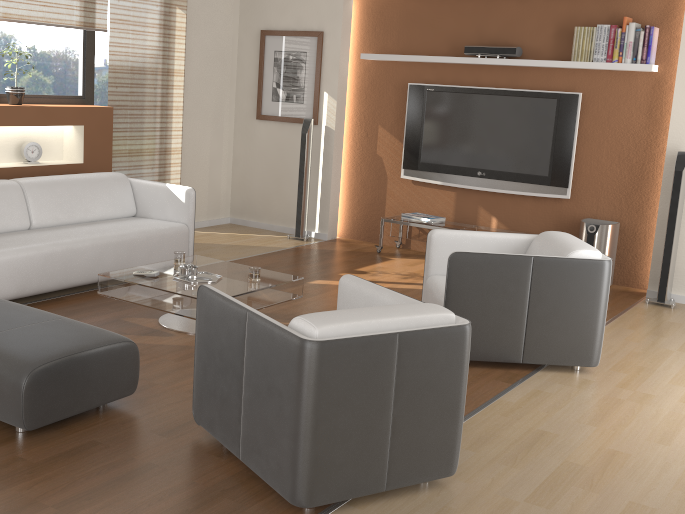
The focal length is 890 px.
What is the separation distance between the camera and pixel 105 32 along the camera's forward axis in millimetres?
7740

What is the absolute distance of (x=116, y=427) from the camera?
3.80 m

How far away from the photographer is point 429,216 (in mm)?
8079

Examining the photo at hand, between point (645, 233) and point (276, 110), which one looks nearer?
point (645, 233)

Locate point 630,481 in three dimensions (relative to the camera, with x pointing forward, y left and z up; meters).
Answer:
(3.69, -1.17, -0.91)

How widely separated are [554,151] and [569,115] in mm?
321

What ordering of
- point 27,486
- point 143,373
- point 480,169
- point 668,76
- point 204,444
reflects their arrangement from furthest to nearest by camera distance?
1. point 480,169
2. point 668,76
3. point 143,373
4. point 204,444
5. point 27,486

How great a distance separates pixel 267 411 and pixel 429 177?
5.25 meters

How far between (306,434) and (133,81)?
5.46 meters

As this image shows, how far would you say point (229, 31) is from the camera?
8.80m

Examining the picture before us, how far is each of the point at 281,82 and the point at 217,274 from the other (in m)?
3.69

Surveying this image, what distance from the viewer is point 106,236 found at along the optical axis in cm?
609

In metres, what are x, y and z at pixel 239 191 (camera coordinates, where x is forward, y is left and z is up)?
(9.17, 1.07, 0.68)

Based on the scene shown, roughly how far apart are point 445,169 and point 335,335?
520 centimetres

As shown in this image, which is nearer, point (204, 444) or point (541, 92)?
point (204, 444)

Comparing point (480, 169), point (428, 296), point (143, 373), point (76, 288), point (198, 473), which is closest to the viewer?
point (198, 473)

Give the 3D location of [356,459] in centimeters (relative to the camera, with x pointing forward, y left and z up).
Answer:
(319, -5, -72)

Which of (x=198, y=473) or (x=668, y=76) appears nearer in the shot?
(x=198, y=473)

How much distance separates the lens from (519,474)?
3.67 m

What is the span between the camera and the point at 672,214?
22.2 ft

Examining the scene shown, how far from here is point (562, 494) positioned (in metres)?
3.52

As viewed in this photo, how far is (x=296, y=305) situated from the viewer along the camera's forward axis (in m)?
6.09

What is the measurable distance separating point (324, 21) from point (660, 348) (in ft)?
14.6
